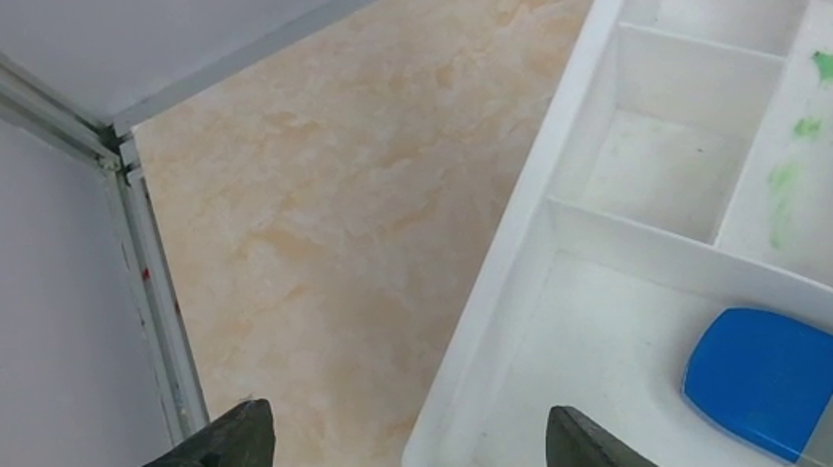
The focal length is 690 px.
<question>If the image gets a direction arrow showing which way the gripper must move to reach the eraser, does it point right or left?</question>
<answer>Right</answer>
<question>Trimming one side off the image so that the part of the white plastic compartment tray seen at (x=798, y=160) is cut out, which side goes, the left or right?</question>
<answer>Right</answer>
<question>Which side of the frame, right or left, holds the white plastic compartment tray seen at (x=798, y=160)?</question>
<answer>Right</answer>
